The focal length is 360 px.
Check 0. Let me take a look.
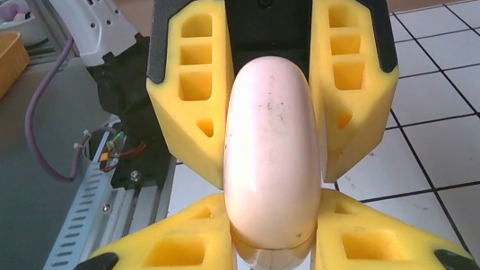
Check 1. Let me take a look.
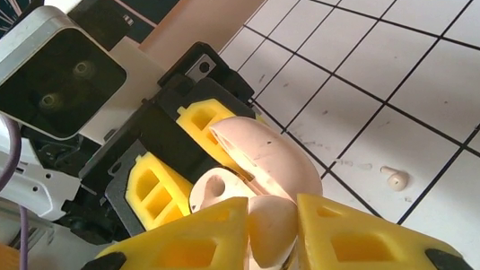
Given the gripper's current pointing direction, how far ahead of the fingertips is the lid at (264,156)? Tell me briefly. Roughly 26 mm ahead of the tips.
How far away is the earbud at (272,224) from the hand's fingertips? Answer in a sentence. The gap is 3 mm.
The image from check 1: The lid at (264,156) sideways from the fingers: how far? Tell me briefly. Maybe 2 mm to the left.
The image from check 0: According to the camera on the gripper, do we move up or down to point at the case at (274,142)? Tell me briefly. Needs to go up.
